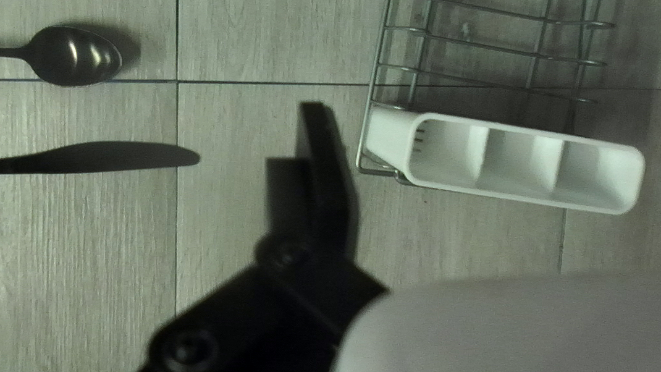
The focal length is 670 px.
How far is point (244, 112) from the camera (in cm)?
47.9
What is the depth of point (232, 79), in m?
0.475
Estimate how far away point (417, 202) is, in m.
0.508
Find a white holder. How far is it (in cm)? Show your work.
Position in the image: (464, 155)
Edge pixels: (498, 197), (509, 124)
Size in the image = √((509 − 498)² + (197 − 124)²) = 74 px
Physical size ≈ 4.6 cm
Distance = focal length × physical size ÷ size in the image = 670 × 4.6 ÷ 74 = 41.6 cm
